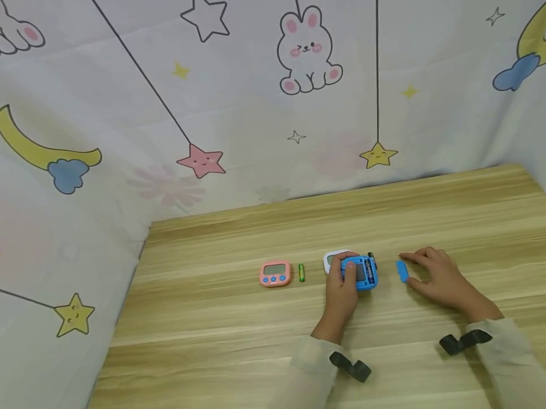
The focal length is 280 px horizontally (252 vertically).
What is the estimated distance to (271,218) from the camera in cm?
72.5

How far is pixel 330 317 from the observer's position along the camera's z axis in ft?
1.536

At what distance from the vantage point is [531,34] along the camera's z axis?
0.418 metres

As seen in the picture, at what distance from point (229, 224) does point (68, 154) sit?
14.83 inches

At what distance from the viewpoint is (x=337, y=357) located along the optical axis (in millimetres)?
432

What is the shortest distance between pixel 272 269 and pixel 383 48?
1.689ft

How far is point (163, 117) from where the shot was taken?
0.555 m

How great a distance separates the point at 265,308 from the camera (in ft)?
1.906

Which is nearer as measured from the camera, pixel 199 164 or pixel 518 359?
pixel 518 359

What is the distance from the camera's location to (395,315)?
0.502 metres

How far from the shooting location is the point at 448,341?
42.0 centimetres

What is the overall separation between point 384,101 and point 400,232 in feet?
1.023

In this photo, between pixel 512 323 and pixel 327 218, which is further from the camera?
pixel 327 218

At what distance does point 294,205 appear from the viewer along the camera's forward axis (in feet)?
2.397

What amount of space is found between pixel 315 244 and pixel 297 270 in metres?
0.077

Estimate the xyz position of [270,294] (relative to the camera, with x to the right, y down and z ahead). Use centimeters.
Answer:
(-0.5, 21.5, 60.0)

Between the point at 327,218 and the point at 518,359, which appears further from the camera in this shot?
the point at 327,218

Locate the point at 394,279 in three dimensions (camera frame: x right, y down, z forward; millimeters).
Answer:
(246, 169, 542)

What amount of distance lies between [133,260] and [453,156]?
0.844 m

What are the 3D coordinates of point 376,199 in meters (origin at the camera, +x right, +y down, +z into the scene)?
(0.260, -0.015, 0.674)

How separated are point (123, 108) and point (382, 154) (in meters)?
0.550

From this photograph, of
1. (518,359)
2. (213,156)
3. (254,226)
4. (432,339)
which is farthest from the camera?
(254,226)

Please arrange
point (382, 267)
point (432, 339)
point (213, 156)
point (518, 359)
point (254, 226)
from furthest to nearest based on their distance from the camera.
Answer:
point (254, 226), point (213, 156), point (382, 267), point (432, 339), point (518, 359)
